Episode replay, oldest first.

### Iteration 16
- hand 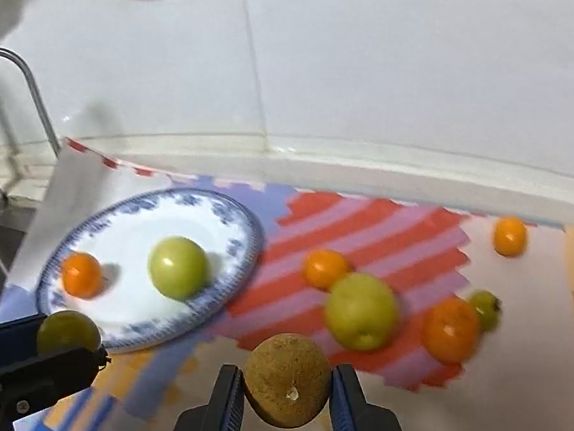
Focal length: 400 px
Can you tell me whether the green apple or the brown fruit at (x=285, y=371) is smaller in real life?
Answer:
brown fruit
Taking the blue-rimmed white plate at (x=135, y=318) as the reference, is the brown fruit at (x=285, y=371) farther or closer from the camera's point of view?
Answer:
closer
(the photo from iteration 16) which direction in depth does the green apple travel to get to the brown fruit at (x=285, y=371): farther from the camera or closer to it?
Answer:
closer

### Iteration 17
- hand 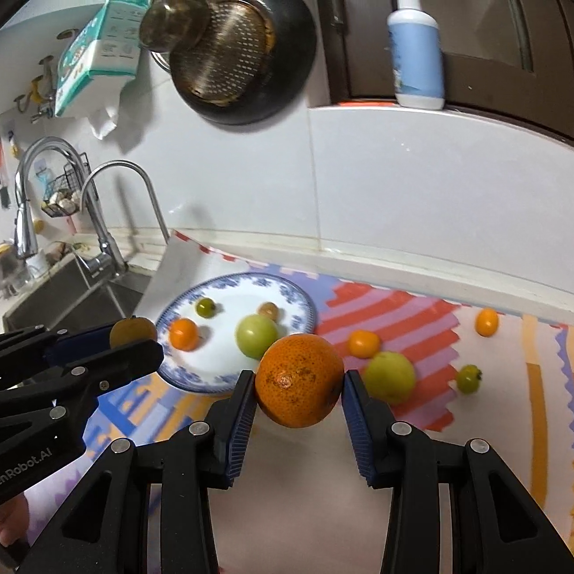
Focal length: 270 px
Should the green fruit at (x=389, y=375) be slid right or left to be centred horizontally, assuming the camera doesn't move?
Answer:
left
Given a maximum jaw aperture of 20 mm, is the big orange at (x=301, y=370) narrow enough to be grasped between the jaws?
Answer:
nope
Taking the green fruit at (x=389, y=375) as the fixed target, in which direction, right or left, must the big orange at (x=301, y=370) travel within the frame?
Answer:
right
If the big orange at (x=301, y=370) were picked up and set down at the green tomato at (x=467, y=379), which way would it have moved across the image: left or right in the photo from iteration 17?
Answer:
right
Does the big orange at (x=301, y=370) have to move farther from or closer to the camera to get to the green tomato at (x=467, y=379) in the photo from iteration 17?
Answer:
farther
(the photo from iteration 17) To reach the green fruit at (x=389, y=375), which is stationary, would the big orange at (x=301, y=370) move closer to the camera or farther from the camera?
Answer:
farther
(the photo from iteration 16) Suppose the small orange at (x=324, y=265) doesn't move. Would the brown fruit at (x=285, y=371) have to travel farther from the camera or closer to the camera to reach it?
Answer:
farther
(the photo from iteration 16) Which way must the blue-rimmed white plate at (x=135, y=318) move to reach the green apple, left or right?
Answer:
right
